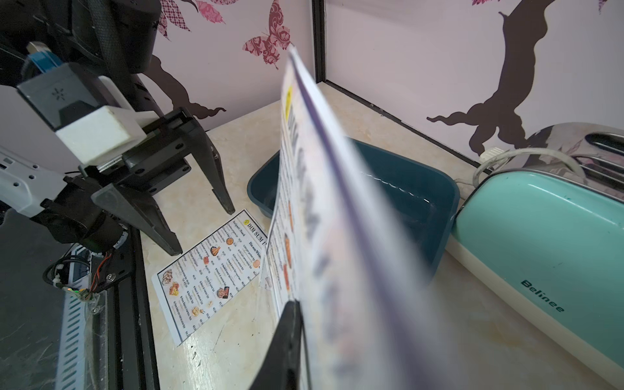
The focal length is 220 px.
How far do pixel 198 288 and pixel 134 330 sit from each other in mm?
108

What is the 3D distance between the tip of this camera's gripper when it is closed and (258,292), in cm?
32.2

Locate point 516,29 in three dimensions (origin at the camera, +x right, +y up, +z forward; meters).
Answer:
(0.388, 0.270, 0.398)

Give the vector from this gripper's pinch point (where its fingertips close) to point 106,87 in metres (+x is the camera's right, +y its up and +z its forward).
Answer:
(-0.123, 0.109, 0.040)

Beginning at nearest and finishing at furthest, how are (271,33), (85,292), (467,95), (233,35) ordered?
(85,292) < (467,95) < (233,35) < (271,33)

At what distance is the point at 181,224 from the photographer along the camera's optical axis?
0.491m

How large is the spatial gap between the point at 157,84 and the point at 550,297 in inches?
35.78

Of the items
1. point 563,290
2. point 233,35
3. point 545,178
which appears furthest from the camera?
point 233,35

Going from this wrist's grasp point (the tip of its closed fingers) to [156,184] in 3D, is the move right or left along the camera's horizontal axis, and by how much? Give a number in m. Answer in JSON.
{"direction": "left", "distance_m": 0.159}

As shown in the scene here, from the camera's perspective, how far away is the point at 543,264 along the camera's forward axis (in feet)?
0.879

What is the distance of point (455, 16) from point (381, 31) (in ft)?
0.648

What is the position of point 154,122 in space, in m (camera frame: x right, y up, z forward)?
(-0.137, 0.056, 0.200)

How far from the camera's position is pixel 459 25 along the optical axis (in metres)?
0.462

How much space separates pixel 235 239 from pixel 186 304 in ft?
0.435

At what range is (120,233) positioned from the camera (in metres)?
0.457

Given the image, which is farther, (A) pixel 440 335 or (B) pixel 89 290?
(B) pixel 89 290

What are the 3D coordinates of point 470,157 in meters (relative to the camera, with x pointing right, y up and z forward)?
(0.426, 0.074, 0.560)

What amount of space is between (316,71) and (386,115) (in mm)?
359

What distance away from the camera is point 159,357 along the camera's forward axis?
0.335m

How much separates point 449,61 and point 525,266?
434 millimetres

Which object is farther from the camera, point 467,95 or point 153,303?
point 467,95

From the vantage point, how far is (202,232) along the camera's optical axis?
1.550 feet

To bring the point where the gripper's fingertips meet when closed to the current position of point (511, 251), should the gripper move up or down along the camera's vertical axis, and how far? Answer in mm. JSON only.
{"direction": "down", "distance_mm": 28}

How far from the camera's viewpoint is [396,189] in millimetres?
490

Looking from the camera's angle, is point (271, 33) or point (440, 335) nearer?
point (440, 335)

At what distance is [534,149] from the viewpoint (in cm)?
26.0

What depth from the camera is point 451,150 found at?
0.578 m
